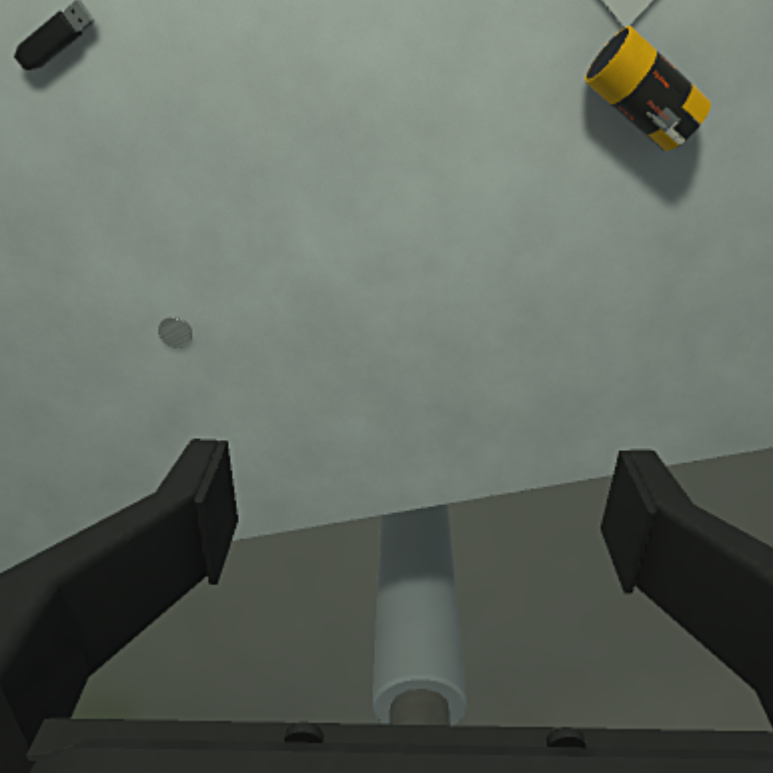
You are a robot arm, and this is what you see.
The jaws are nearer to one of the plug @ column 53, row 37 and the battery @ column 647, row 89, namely the battery.
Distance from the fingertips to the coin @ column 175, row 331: 342 mm.
